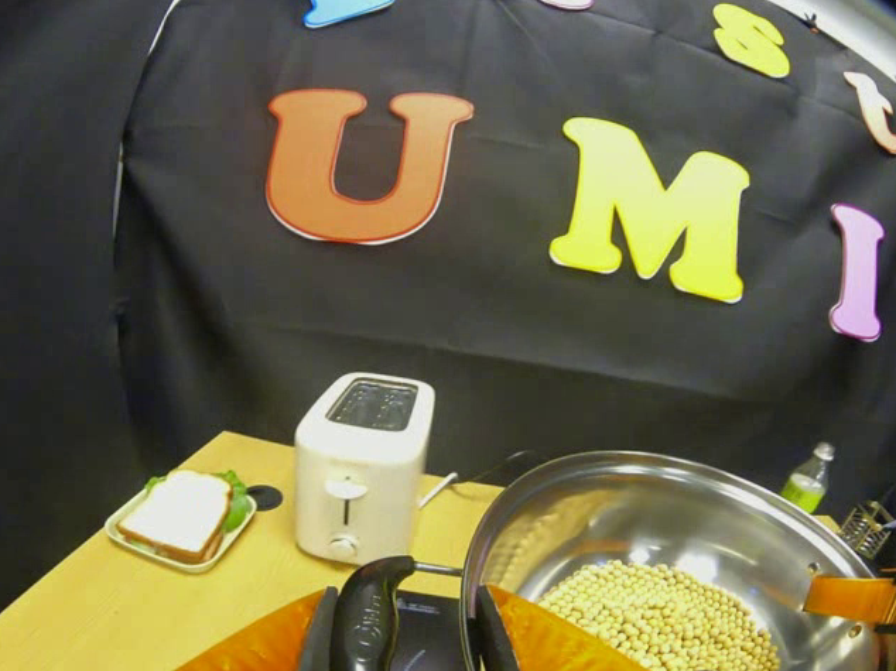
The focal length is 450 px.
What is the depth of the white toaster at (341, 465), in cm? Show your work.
Physical span: about 11.5 cm
Opposite edges: (294, 459), (419, 477)
Apparent span = sqrt((419 - 294)^2 + (477 - 459)^2) = 126 px
Depth = focal length * physical span / apparent span = 450 * 11.5 / 126 = 41.1 cm
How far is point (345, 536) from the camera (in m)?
0.409
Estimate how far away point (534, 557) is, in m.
0.211
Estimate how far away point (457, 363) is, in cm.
66.4
